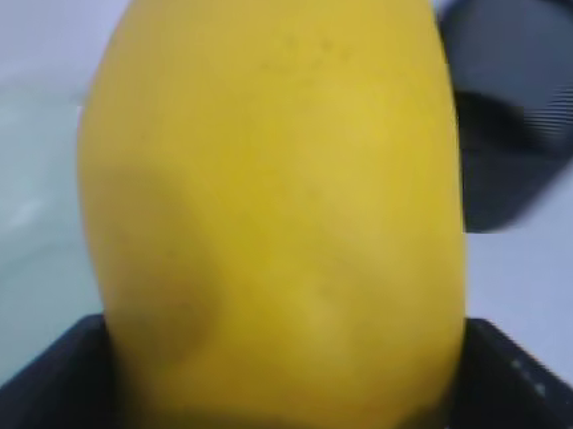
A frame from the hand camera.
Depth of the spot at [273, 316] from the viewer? 8.4 centimetres.
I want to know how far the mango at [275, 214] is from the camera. 8.3 centimetres.
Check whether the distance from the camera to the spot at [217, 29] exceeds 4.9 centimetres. Yes.
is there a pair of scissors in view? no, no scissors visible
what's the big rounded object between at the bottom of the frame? the two dark gripper fingers
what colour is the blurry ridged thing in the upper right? It's black or very dark grey.
